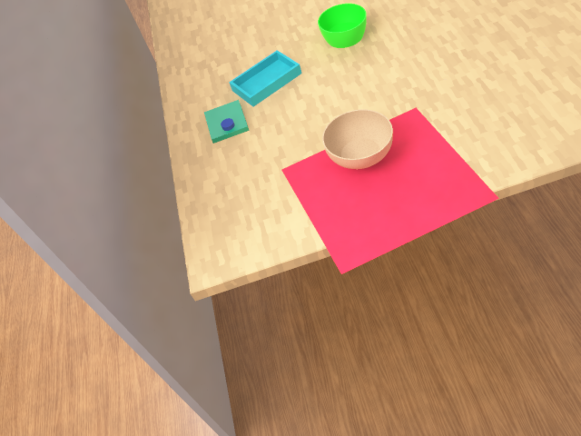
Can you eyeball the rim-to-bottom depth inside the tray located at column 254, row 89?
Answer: 20 millimetres
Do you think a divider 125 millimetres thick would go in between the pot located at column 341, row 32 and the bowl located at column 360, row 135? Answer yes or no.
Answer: yes
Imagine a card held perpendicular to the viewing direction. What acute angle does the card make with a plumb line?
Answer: 50°
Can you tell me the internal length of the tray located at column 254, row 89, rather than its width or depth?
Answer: 129 millimetres
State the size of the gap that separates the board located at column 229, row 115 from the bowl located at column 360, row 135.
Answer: 200 millimetres
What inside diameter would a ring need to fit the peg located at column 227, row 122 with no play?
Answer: 28 millimetres
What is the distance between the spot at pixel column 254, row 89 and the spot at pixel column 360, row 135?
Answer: 309 millimetres
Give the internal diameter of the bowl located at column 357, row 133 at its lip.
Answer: 127 millimetres
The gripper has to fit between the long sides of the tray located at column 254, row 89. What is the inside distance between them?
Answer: 75 millimetres
